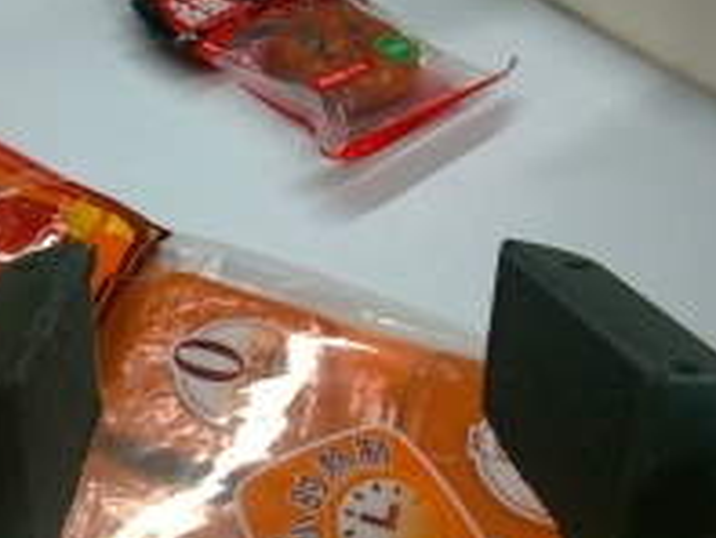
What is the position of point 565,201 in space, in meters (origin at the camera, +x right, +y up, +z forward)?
(0.078, 0.025, 0.322)

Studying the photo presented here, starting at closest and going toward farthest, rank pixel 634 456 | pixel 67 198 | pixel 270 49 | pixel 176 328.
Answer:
pixel 634 456 < pixel 176 328 < pixel 67 198 < pixel 270 49

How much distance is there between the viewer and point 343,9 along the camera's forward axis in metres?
0.351

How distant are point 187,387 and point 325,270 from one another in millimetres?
81

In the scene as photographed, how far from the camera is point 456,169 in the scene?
0.321 metres

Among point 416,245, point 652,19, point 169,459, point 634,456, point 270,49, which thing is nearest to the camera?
point 634,456

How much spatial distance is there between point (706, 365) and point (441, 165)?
0.244m

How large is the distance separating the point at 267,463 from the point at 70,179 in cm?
12.6

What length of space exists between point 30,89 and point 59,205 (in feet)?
0.265

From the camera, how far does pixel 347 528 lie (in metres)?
0.179

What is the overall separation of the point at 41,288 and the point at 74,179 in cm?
19.3

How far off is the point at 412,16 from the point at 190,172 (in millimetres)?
165

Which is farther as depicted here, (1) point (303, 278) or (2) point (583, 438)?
(1) point (303, 278)

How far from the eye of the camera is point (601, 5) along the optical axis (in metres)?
0.410

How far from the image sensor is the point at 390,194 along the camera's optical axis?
302 mm

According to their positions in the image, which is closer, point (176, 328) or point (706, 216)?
point (176, 328)

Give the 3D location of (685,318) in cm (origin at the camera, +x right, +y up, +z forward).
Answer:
(11.1, -1.8, 28.9)

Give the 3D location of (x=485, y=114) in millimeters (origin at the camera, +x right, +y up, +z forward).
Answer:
(52, 65, 352)

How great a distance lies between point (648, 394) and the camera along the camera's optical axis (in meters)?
0.081

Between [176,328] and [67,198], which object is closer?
[176,328]

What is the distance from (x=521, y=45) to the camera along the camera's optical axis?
39.9 cm

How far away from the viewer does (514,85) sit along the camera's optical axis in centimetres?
37.3

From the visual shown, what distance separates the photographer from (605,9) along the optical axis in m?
0.409
